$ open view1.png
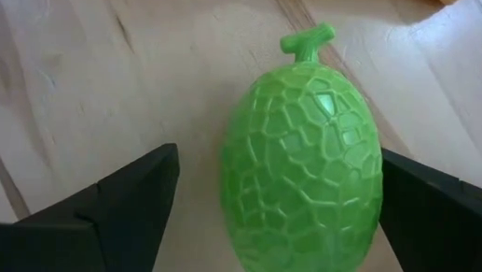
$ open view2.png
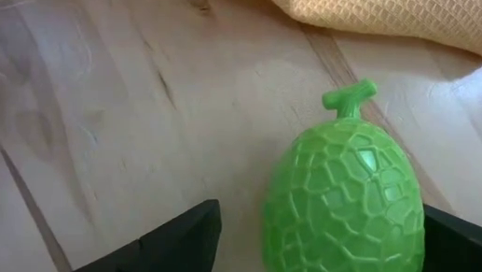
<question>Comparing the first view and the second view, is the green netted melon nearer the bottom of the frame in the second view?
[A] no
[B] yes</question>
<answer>B</answer>
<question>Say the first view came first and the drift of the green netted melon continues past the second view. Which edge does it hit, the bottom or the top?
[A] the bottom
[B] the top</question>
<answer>A</answer>
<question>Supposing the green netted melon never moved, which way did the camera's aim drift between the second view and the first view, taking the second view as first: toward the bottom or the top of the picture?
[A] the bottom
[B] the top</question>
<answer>A</answer>
